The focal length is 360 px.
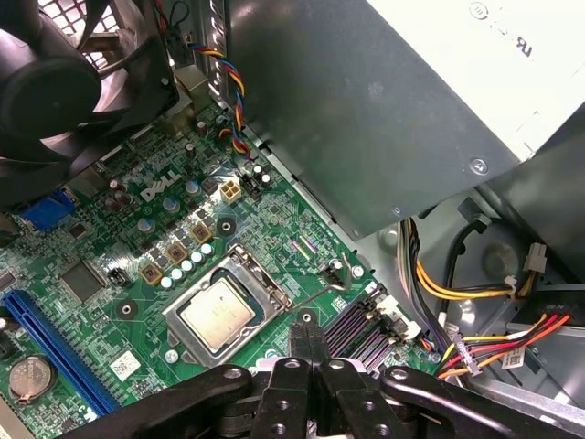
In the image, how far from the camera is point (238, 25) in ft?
0.554

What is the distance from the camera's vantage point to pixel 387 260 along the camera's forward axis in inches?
9.73

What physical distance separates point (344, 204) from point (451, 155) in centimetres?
10.1

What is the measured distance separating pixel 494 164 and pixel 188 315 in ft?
0.560

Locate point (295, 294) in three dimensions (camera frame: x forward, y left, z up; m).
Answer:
(0.225, -0.003, -0.042)

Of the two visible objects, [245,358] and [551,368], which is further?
[551,368]

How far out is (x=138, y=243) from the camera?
21.7cm

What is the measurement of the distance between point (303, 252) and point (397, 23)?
0.150 meters

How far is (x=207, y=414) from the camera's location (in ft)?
0.309

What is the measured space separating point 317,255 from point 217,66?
0.132m

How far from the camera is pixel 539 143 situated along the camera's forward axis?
0.332ft

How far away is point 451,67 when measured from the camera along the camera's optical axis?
102 mm

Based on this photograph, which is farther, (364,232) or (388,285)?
(388,285)

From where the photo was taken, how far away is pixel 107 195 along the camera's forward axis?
21.9 centimetres

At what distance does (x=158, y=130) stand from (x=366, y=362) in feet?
0.637

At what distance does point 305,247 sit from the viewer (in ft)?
0.760

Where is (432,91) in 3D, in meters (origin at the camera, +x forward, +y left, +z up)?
(0.107, -0.042, 0.040)

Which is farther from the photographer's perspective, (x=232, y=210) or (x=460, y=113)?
(x=232, y=210)

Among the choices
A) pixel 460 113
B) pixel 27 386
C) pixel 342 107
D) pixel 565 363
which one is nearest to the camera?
pixel 460 113

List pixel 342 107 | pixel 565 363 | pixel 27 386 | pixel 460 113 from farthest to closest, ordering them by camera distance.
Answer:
pixel 565 363 → pixel 27 386 → pixel 342 107 → pixel 460 113

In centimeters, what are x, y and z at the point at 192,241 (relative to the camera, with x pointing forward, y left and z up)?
(22.0, 6.0, -0.9)

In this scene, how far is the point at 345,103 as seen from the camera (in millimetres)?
146

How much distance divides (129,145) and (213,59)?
7.5 cm
